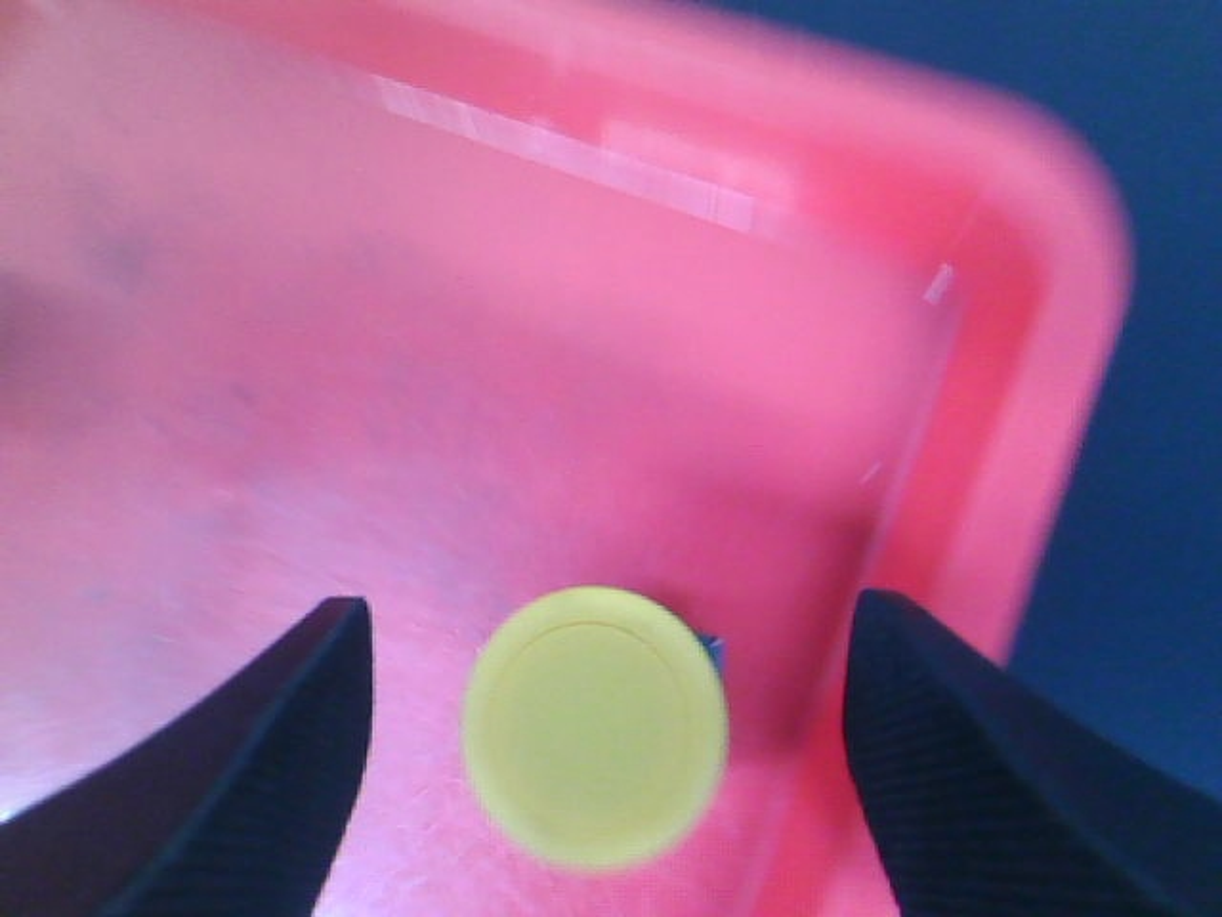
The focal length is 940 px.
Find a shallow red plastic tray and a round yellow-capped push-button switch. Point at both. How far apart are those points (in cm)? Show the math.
Shallow red plastic tray: pixel (447, 314), depth ≈ 24.2 cm
Round yellow-capped push-button switch: pixel (596, 730), depth ≈ 14.0 cm
Difference in the image plane ≈ 8.4 cm
Depth difference = 24.2 - 14.0 = 10.2 cm
Total distance = √(difference in the image plane² + depth difference²) = √(8.4² + 10.2²) = 13.2 cm
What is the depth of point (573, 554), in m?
0.224
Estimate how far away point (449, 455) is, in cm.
23.3
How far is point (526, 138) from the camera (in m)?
0.248
